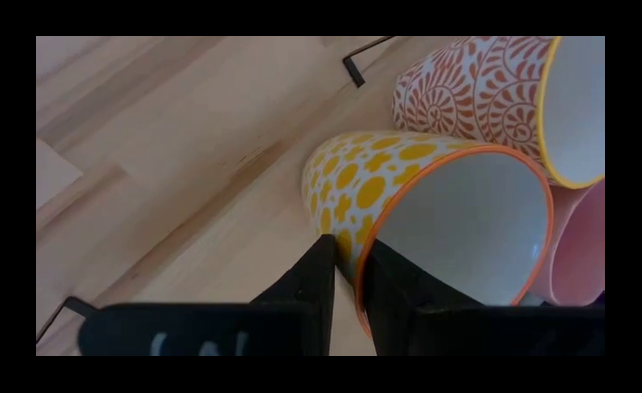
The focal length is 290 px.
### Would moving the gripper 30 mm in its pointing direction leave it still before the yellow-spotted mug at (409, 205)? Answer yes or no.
yes

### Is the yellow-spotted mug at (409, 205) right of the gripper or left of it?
Right, judging by the image.

